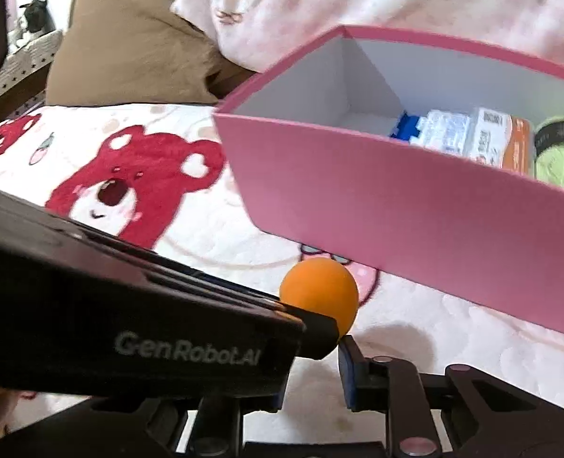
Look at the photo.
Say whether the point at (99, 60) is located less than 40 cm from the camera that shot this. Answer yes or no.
no
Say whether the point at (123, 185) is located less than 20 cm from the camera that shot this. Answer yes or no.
no
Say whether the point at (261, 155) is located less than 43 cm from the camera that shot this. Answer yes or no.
yes
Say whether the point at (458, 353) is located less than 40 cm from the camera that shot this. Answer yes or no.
yes
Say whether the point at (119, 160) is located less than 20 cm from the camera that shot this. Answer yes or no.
no
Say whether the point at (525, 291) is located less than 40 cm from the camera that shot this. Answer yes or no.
yes
